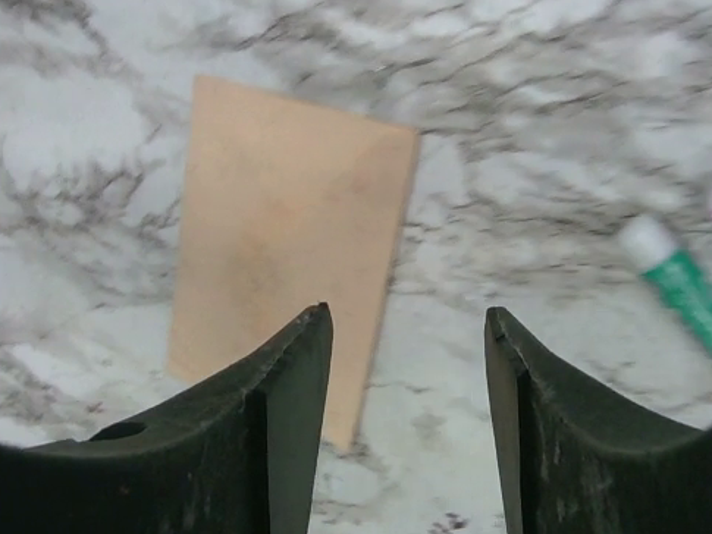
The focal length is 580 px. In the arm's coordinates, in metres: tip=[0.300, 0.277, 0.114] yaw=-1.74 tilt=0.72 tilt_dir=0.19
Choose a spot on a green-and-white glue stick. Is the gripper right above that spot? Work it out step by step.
Green-and-white glue stick: pixel (667, 266)
Where the gripper would land: (487, 243)
Error right in the image ≈ 0.069 m
Error up in the image ≈ -0.001 m
Image right, in the arm's axes = (cos(yaw), sin(yaw)) = (cos(-1.74), sin(-1.74)) = (-0.168, -0.986)
Image up, in the arm's axes = (-sin(yaw), cos(yaw)) = (0.986, -0.168)
Move = error right × image right + error up × image up = 0.069 × (-0.168, -0.986) + (-0.001) × (0.986, -0.168) = (-0.013, -0.068) m
Goal = tip + move = (0.300, 0.277) + (-0.013, -0.068) = (0.287, 0.209) m
Distance to move = √((-0.013)² + (-0.068)²) = 0.069 m
Lined up (within 0.02 m)? 0.069 ≥ 0.02, so no
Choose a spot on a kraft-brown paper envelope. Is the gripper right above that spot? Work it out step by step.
Kraft-brown paper envelope: pixel (295, 197)
Where the gripper would land: (487, 243)
Error right in the image ≈ -0.090 m
Error up in the image ≈ 0.018 m
Image right, in the arm's axes = (cos(yaw), sin(yaw)) = (cos(-1.74), sin(-1.74)) = (-0.168, -0.986)
Image up, in the arm's axes = (-sin(yaw), cos(yaw)) = (0.986, -0.168)
Move = error right × image right + error up × image up = -0.090 × (-0.168, -0.986) + 0.018 × (0.986, -0.168) = (0.033, 0.086) m
Goal = tip + move = (0.300, 0.277) + (0.033, 0.086) = (0.333, 0.363) m
Distance to move = √(0.033² + 0.086²) = 0.092 m
Lined up (within 0.02 m)? 0.092 ≥ 0.02, so no
